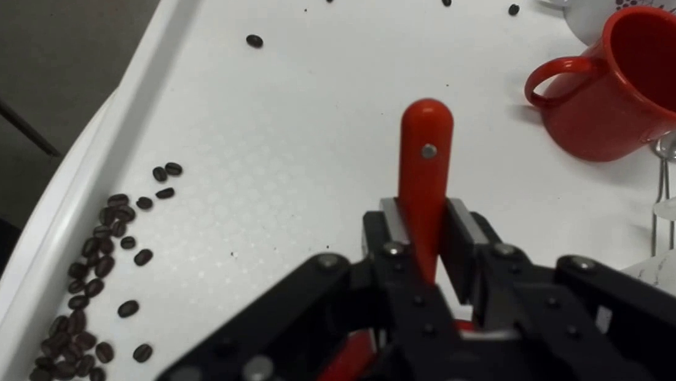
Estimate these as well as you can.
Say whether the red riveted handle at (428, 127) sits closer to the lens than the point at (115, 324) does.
Yes

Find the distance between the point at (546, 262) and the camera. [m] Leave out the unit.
0.317

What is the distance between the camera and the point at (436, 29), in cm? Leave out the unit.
37.5

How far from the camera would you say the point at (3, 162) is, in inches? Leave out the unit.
40.5

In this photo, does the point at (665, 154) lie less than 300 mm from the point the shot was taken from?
No

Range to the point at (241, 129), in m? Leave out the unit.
0.313

